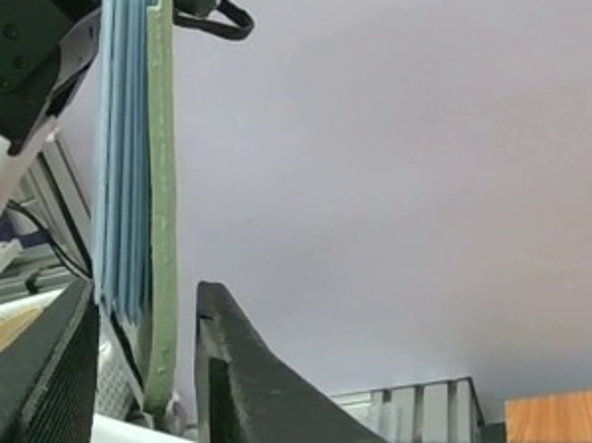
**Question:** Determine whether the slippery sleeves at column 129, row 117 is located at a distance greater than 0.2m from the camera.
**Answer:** nope

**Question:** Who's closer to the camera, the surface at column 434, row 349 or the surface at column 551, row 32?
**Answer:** the surface at column 551, row 32

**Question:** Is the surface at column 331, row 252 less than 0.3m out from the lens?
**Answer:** nope

